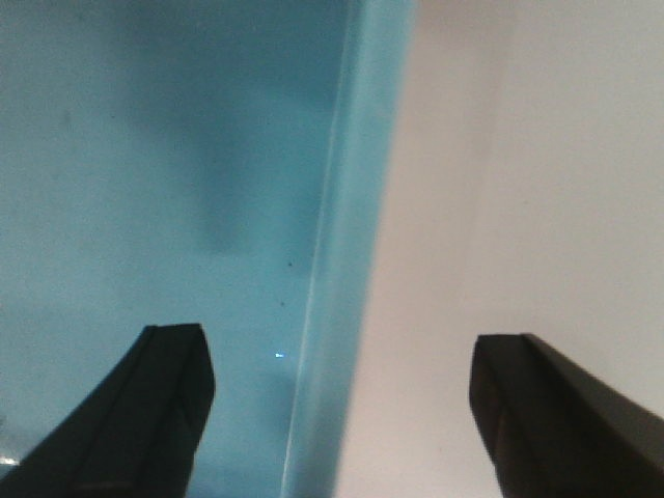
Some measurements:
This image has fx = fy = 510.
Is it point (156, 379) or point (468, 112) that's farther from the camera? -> point (468, 112)
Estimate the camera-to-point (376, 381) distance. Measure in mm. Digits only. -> 186
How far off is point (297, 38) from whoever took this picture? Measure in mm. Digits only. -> 161
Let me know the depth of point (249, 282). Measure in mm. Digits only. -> 172
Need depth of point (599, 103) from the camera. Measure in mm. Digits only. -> 169
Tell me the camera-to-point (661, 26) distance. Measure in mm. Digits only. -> 164
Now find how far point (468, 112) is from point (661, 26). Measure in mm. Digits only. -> 65
